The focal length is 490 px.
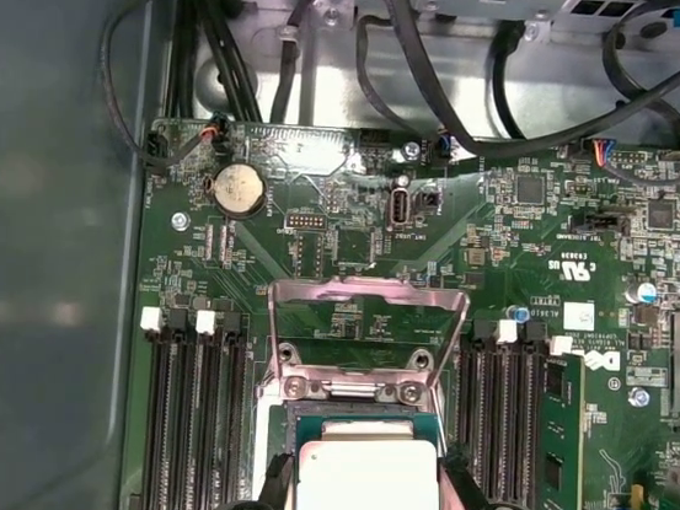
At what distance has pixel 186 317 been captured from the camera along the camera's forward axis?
0.183m

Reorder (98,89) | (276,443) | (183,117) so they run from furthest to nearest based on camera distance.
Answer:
1. (183,117)
2. (276,443)
3. (98,89)

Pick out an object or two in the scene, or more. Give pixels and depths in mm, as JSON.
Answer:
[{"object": "green motherboard", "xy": [353, 216], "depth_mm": 207}]

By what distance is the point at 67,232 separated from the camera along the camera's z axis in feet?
0.494

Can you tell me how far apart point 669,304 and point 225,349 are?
19.0 centimetres

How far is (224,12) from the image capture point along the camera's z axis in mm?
230

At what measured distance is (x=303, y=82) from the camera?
22.8 centimetres

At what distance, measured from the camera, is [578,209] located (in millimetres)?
211

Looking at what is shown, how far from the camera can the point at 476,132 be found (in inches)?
8.94

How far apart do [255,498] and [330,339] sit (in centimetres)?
7.0

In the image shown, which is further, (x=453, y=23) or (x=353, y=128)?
(x=453, y=23)

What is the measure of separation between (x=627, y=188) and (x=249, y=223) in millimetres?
165

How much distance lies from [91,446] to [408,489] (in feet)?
0.374

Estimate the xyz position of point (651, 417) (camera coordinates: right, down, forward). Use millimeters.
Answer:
(132, 69, 202)

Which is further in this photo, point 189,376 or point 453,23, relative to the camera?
point 453,23

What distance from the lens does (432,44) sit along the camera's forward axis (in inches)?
9.10

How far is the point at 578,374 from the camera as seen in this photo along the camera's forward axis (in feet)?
0.564

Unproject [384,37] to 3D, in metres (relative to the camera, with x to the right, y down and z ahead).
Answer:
(0.021, -0.102, 0.231)
